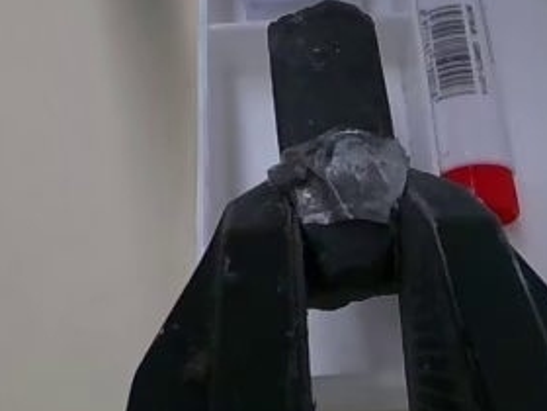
Q1. Estimate how far from the lens the red marker at pixel 442,12 is.
A1. 14.6 cm.

Q2. Estimate how far from the lens the spot at 163,83 is.
A2. 15.8 cm.

Q3. Estimate how far from the lens the spot at 241,96 is.
A3. 15.3 cm.

Q4. Estimate how far from the lens the spot at 516,224 is.
A4. 14.3 cm.

Q5. Estimate how far from the lens the spot at 485,224 is.
A5. 8.0 cm.

